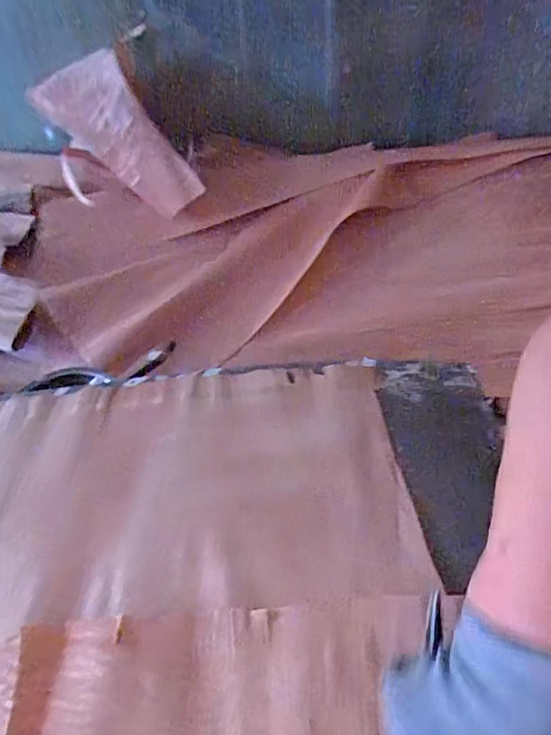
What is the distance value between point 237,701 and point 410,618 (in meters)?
0.130

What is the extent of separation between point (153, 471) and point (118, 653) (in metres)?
0.148

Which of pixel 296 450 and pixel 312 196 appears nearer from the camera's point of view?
pixel 296 450

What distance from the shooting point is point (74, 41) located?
113.8 cm

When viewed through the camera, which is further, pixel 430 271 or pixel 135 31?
pixel 430 271

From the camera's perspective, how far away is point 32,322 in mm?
1123

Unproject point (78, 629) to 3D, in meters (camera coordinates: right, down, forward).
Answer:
(-0.138, 0.184, 0.337)

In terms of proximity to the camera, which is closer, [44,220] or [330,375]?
[330,375]

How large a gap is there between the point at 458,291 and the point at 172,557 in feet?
3.484

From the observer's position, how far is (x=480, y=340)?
1.290 meters

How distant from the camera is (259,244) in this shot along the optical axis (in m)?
1.300

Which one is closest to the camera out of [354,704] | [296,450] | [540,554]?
[540,554]

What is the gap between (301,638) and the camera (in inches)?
13.30

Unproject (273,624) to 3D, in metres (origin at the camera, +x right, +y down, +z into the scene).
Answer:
(-0.001, 0.183, 0.343)

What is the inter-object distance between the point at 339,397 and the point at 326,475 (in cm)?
8.7

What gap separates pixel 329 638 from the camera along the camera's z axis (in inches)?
13.31

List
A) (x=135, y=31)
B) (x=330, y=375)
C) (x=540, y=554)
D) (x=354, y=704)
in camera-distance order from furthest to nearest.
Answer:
(x=135, y=31) → (x=330, y=375) → (x=354, y=704) → (x=540, y=554)

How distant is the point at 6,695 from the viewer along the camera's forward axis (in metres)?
0.313

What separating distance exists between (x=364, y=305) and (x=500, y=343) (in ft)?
1.304

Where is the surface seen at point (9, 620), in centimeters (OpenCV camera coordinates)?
(-19.3, 18.4, 34.9)

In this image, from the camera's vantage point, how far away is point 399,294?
1184 mm

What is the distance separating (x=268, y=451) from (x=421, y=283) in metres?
0.894

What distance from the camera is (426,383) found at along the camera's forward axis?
507mm
